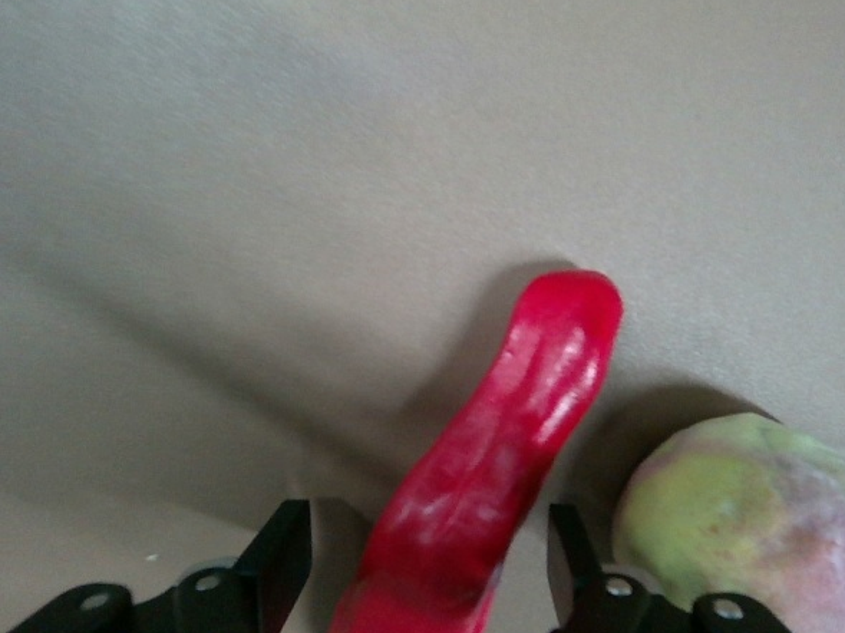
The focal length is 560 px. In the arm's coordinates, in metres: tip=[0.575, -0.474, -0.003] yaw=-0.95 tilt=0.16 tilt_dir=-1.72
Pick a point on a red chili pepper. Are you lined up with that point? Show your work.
Red chili pepper: at (412, 612)
Spot straight below the gripper: (428, 548)
Gap right in the image ≈ -0.006 m
Gap up in the image ≈ 0.007 m, after correcting for the viewing angle (in raw pixels, the point is below the landing spot)
Image right, in the arm's axes = (cos(yaw), sin(yaw)) = (cos(-0.95), sin(-0.95)) = (0.582, -0.813)
Image up, in the arm's axes = (-sin(yaw), cos(yaw)) = (0.813, 0.582)
Move = gap right × image right + gap up × image up = -0.006 × (0.582, -0.813) + 0.007 × (0.813, 0.582) = (0.002, 0.009) m
Goal = tip + move = (0.575, -0.474) + (0.002, 0.009) = (0.577, -0.465) m
Distance to move = √(0.002² + 0.009²) = 0.009 m
Lined up (within 0.02 m)? 0.009 < 0.02, so yes
